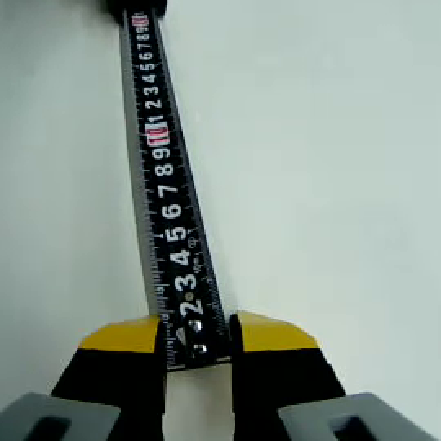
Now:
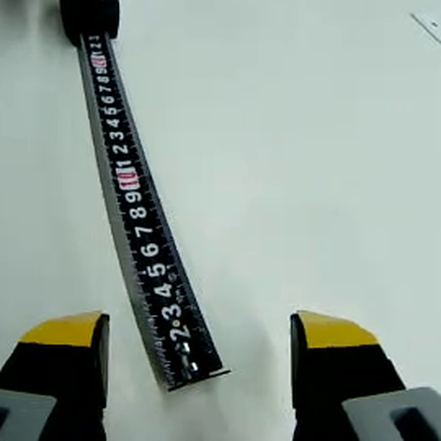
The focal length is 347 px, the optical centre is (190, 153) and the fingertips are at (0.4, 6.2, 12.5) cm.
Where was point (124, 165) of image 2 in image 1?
[158, 138]
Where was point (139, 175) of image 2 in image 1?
[173, 146]
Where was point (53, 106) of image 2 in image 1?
[90, 88]
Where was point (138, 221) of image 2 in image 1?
[166, 199]
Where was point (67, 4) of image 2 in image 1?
out of view
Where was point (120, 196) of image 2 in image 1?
[147, 171]
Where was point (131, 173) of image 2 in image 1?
[164, 145]
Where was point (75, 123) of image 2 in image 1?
[112, 103]
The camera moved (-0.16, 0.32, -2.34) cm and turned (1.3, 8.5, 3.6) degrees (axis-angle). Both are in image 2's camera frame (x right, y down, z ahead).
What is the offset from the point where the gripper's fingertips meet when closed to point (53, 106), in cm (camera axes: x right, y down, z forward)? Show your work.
In image 1: (90, 88)
Lens distortion: too large to triangulate
Depth ≈ 21.5 cm
Right of the camera ≈ -9.0 cm
Down from the camera ≈ -3.1 cm
Offset = (right, down, depth) - fingertips = (-9.0, -3.1, 21.5) - (0.4, 6.2, 12.5) = (-9.4, -9.3, 9.0) cm
If I closed now, would that point be between the fingertips? no
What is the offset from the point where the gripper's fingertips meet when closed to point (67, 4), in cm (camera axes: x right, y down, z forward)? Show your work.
In image 1: out of view, so can't triangulate
Depth ≈ 22.9 cm
Right of the camera ≈ -9.1 cm
Down from the camera ≈ -11.1 cm
Offset = (right, down, depth) - fingertips = (-9.1, -11.1, 22.9) - (0.4, 6.2, 12.5) = (-9.5, -17.3, 10.4) cm
If I closed now, would that point be between the fingertips? no
